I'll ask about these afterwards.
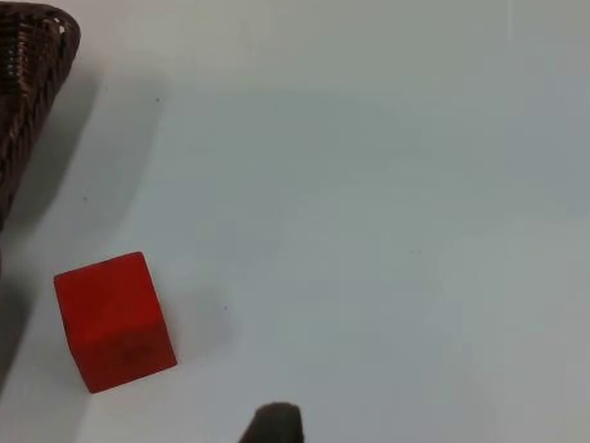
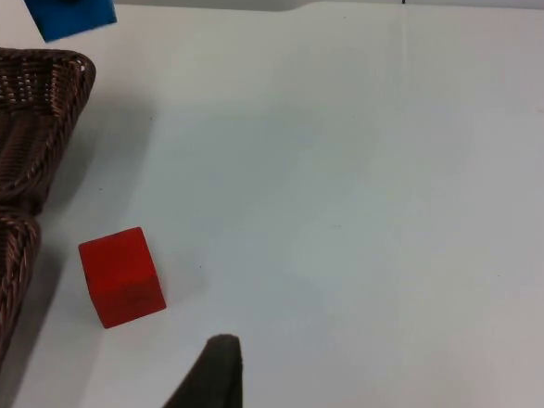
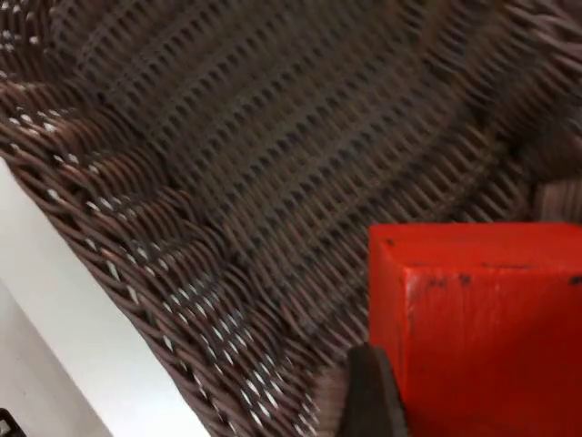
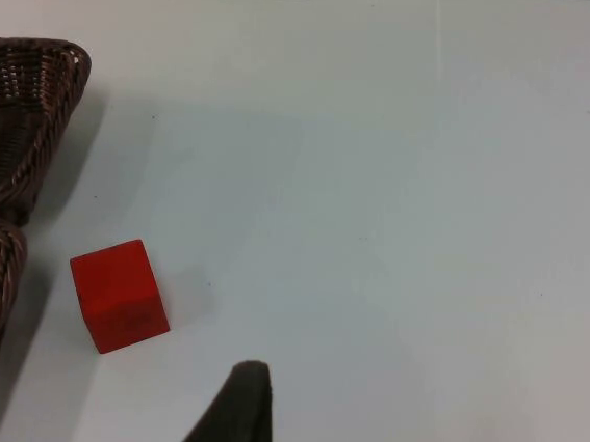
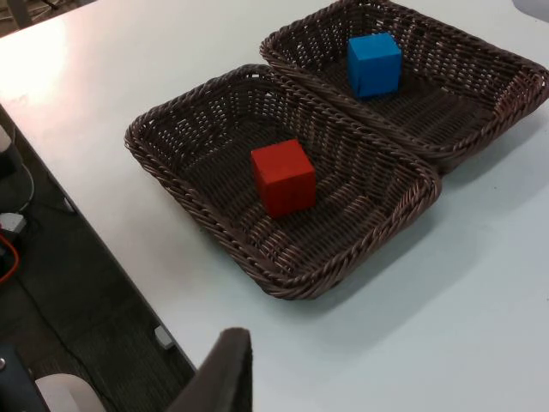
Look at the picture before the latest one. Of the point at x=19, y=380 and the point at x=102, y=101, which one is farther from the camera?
the point at x=102, y=101
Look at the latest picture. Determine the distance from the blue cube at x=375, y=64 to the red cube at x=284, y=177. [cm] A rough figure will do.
20 cm
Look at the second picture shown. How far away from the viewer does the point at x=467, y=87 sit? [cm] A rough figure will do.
61 cm
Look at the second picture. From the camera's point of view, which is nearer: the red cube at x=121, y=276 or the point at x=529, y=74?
the red cube at x=121, y=276
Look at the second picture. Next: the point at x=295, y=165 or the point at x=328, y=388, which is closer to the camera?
the point at x=328, y=388
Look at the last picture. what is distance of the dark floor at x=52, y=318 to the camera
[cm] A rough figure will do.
133 cm
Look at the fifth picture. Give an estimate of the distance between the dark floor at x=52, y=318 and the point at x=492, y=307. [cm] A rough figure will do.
118 cm
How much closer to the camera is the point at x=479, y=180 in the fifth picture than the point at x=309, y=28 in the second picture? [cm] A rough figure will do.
16 cm
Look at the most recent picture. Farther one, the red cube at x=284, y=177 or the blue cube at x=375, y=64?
the blue cube
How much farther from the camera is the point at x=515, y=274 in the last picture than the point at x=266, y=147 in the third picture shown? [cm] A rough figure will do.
21 cm
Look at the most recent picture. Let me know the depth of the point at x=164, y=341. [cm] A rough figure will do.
126 cm
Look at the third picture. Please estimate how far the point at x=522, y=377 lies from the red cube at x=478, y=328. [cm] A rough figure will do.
1 cm
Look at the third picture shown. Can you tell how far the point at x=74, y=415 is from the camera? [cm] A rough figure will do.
27 cm
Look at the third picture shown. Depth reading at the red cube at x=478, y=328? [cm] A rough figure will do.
9 cm
